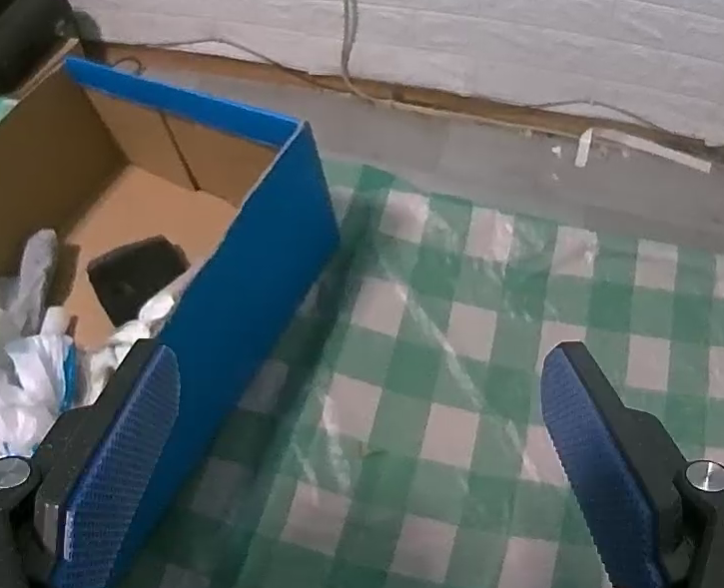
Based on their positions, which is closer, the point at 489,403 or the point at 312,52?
the point at 489,403

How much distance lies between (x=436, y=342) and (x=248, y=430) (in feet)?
0.41

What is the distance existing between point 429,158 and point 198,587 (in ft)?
2.58

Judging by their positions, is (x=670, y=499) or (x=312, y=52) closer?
(x=670, y=499)

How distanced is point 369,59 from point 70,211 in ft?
2.19

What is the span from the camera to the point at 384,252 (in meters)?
0.41

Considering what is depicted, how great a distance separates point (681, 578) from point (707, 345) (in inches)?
13.83

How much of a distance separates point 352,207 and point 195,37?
32.34 inches

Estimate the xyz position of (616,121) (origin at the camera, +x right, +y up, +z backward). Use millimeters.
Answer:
(416, 269, -913)

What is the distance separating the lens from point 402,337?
14.95 inches

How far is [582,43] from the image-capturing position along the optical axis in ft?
2.67

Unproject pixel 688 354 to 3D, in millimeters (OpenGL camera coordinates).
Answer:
(213, -47, -365)

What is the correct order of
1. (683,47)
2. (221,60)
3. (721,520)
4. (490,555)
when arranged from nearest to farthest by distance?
(721,520)
(490,555)
(683,47)
(221,60)

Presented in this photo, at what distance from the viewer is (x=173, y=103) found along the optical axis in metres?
0.37

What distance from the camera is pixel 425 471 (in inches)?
13.45

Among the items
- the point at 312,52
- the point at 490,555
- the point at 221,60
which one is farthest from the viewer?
the point at 221,60

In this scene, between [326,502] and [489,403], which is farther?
[489,403]

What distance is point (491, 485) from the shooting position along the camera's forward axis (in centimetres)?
33.9

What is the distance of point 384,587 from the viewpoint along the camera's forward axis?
0.31 m

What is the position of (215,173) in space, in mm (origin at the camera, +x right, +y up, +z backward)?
(-103, 83, -416)

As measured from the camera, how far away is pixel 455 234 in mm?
408

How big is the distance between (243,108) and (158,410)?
259mm

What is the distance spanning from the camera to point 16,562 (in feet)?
0.21
